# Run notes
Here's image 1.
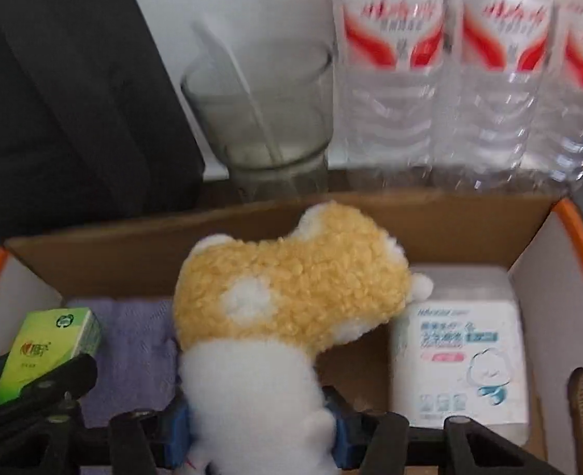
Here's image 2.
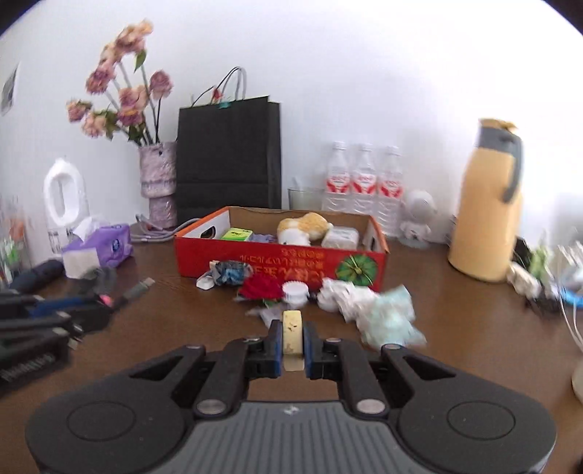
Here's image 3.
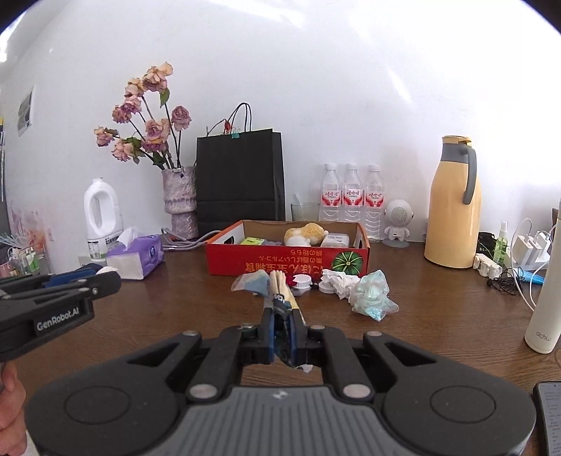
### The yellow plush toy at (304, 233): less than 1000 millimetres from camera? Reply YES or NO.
YES

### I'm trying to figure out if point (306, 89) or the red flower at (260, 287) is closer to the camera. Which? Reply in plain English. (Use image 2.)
That's the red flower at (260, 287).

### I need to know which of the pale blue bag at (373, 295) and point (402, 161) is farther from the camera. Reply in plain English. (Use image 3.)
That's point (402, 161).

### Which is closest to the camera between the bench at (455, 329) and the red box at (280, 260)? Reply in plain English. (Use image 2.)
I'd say the bench.

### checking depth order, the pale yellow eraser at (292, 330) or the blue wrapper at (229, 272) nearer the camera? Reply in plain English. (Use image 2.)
The pale yellow eraser.

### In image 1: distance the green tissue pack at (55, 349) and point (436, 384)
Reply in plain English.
181 millimetres

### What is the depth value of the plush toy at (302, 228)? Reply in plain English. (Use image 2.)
It's roughly 513 millimetres from the lens.

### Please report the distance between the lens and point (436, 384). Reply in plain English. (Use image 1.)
It's 137 millimetres away.

